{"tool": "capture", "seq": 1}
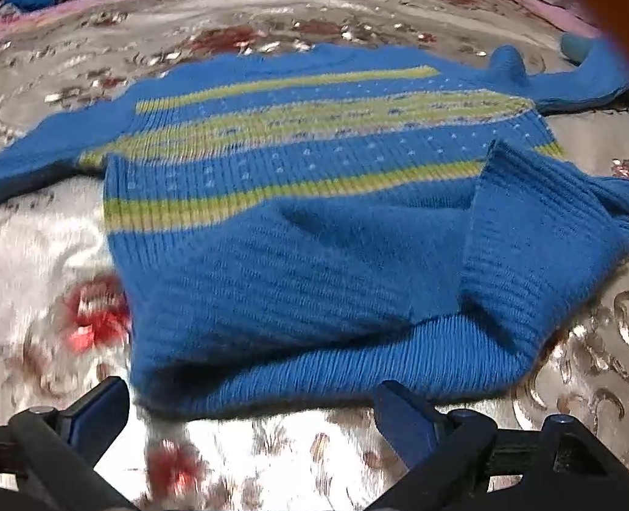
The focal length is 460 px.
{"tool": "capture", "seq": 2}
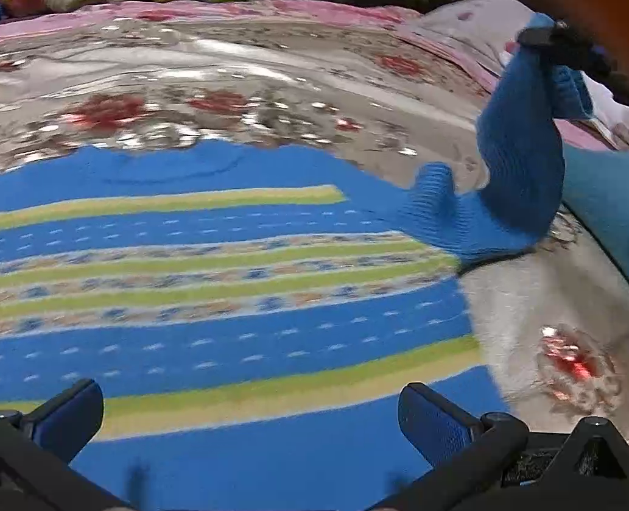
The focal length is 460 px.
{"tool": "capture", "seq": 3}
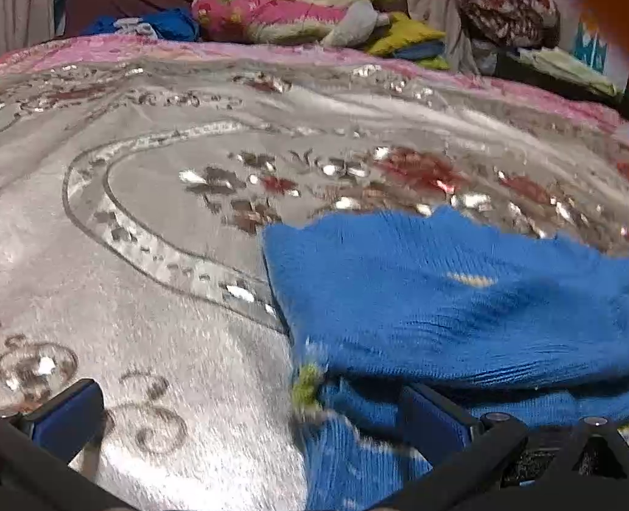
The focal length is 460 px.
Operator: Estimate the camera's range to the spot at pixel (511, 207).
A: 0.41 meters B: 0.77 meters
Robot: A
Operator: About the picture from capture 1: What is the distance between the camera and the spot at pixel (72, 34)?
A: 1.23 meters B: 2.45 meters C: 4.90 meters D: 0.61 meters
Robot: D
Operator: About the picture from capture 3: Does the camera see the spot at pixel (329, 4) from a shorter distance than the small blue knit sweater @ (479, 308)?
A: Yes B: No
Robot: B
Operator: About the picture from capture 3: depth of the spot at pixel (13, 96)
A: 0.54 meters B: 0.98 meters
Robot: A
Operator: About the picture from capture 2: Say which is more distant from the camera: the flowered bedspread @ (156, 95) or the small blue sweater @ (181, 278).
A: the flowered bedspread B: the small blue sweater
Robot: A
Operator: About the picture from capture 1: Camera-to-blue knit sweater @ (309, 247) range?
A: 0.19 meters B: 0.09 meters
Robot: A
